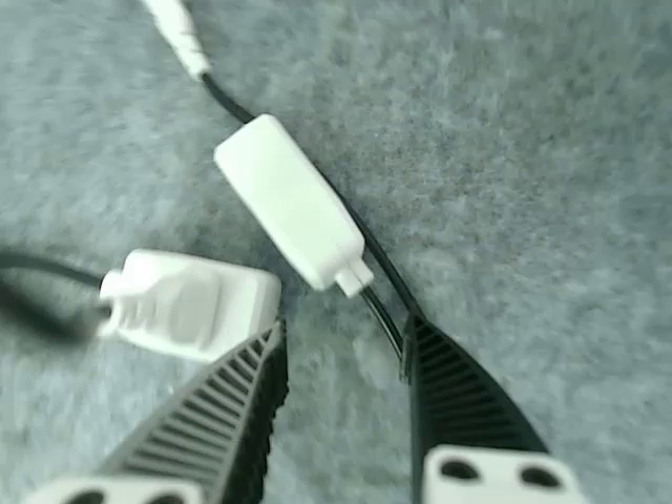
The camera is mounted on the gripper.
I want to know how far the spot at (70, 412) is from the camera.
(A) 8.6 cm (B) 17.8 cm
(B)
What's the camera depth reading for the spot at (642, 324)?
(A) 32.2 cm (B) 20.7 cm (C) 13.3 cm
(C)
Which is nearer in depth, the spot at (291, 446) or the spot at (327, 235)?
(A) the spot at (291, 446) (B) the spot at (327, 235)
(B)
Report the point-to-point distance between the spot at (85, 17) and the spot at (21, 179).
(A) 13.1 cm (B) 7.2 cm (C) 4.0 cm
(B)
